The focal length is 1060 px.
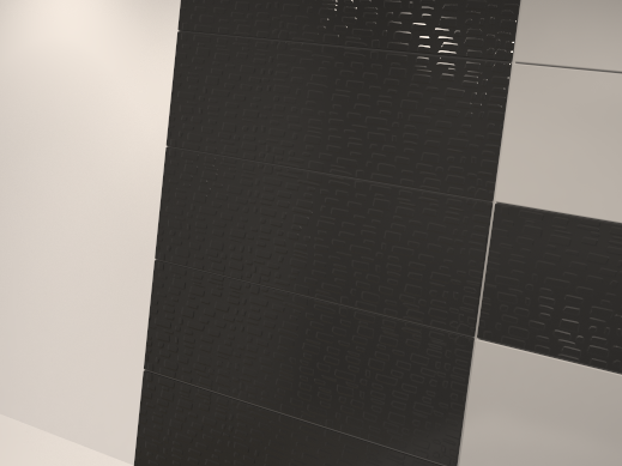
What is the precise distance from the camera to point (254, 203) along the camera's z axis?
247 cm

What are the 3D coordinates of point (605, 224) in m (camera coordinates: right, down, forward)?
(0.56, -0.02, 1.97)

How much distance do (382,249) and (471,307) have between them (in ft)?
0.78

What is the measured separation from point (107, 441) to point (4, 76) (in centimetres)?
166

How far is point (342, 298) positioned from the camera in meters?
2.33

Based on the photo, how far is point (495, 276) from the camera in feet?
6.93

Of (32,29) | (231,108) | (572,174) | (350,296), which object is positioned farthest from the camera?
(32,29)

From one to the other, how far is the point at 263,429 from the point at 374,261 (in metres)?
0.50

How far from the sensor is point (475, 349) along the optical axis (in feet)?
7.06

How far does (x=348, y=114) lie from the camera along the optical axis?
2.31 meters

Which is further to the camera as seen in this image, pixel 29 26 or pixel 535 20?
pixel 29 26

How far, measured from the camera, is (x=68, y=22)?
179 inches

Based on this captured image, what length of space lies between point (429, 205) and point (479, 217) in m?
0.12

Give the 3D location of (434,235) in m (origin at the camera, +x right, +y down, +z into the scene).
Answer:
(0.26, 0.00, 2.19)

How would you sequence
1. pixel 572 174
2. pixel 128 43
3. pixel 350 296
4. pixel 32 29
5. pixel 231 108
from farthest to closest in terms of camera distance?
pixel 32 29, pixel 128 43, pixel 231 108, pixel 350 296, pixel 572 174

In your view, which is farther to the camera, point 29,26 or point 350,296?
point 29,26

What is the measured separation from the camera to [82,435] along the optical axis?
4581mm

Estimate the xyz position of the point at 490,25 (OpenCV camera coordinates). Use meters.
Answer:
(0.36, -0.41, 2.10)

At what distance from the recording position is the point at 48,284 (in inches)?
184

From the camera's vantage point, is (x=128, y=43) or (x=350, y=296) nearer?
(x=350, y=296)

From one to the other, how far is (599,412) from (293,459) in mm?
752

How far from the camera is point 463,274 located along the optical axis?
216 cm

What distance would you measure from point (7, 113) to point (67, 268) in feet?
2.51
